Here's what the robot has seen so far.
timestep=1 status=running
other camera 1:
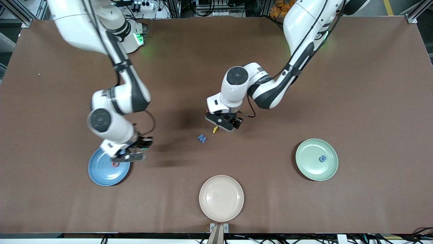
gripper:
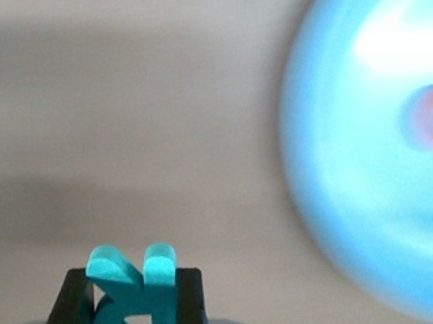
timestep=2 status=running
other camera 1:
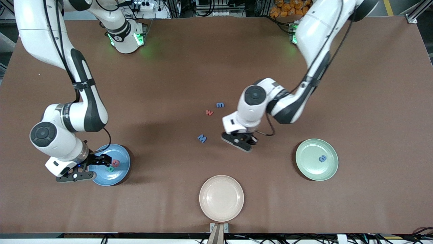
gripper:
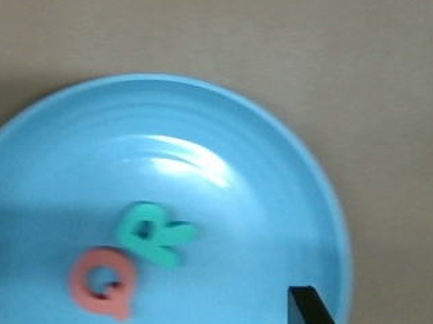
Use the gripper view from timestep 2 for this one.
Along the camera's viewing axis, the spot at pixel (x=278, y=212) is 0.276 metres out.
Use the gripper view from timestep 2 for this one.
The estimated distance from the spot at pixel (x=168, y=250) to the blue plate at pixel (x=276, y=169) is 0.067 metres.
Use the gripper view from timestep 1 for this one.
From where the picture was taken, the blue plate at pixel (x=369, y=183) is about 0.253 metres away.
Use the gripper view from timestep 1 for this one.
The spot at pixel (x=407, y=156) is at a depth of 0.255 metres.
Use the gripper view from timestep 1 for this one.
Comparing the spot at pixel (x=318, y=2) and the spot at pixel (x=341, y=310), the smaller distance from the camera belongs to the spot at pixel (x=318, y=2).
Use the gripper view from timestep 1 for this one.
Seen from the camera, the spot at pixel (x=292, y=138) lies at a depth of 0.248 metres.
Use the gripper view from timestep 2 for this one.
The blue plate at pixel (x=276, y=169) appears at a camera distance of 0.271 metres.
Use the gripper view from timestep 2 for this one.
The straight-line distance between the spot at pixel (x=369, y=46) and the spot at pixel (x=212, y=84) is 0.089 metres.
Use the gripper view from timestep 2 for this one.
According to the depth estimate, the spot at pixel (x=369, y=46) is 0.287 metres from the camera.
